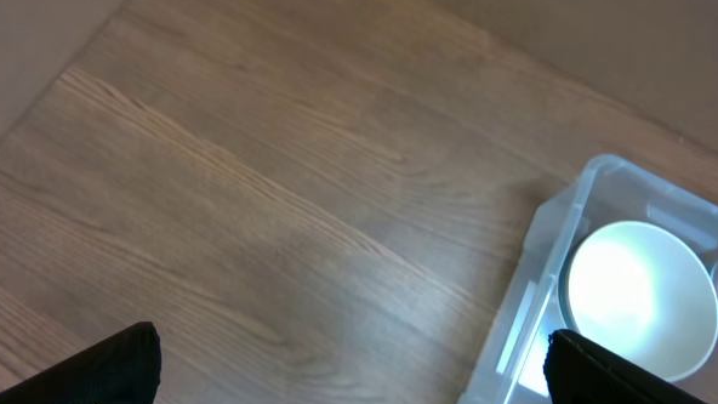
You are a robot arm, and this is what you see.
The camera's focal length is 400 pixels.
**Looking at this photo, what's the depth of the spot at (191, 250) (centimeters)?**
49.6 centimeters.

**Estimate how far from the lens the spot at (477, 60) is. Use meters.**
0.599 meters.

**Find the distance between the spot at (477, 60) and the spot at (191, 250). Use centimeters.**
49.1 centimeters.

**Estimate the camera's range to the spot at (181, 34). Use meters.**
0.571 meters.

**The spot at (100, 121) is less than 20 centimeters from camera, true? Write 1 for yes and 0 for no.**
0

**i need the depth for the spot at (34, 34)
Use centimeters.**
55.3 centimeters.

